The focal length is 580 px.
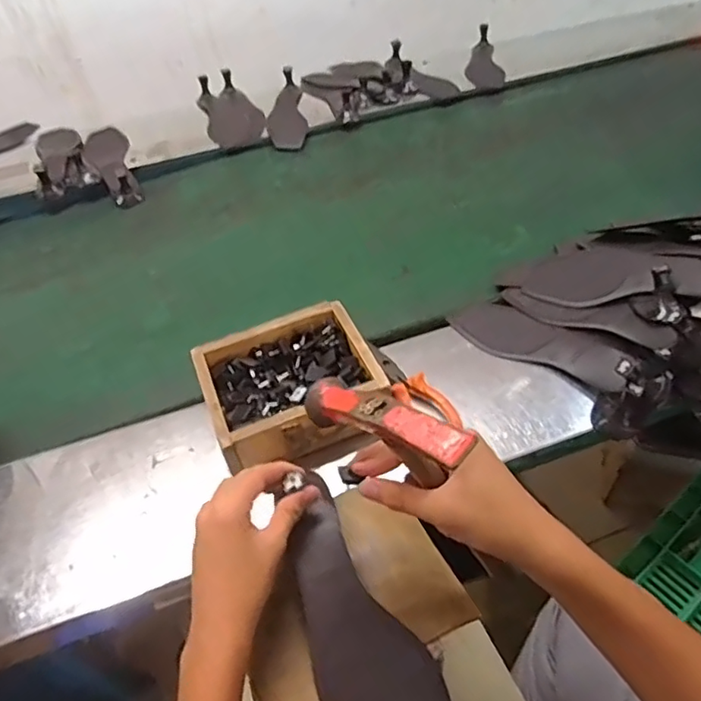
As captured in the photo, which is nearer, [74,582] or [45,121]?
[74,582]

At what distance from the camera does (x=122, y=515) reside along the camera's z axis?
1.921ft

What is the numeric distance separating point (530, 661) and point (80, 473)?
1.726 feet

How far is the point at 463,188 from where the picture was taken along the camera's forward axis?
0.97 meters

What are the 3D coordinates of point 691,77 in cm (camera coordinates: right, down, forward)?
(61.5, -49.4, 105.0)

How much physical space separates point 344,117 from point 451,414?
71.1 centimetres

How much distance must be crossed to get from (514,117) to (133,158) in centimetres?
70.8

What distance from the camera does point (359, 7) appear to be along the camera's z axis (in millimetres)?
1794

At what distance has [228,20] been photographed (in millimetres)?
1772

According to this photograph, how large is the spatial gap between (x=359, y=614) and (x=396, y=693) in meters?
0.06

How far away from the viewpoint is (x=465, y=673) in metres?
0.56

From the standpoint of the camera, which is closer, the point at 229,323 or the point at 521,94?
the point at 229,323

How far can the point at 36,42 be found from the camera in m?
1.62

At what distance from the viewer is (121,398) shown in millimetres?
730

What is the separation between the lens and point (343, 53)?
6.103 ft

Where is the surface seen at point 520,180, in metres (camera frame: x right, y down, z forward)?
(0.283, -0.283, 0.967)

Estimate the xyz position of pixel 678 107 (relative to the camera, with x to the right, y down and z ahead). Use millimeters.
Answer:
(596, -442, 1057)

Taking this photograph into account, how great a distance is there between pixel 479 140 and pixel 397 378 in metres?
0.60

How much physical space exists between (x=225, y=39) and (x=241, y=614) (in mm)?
1831

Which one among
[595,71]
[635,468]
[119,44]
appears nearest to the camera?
[595,71]

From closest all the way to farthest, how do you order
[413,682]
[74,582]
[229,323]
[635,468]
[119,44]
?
[413,682] → [74,582] → [229,323] → [635,468] → [119,44]

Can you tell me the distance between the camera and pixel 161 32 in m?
1.74

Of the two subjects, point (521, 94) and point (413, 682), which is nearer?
point (413, 682)
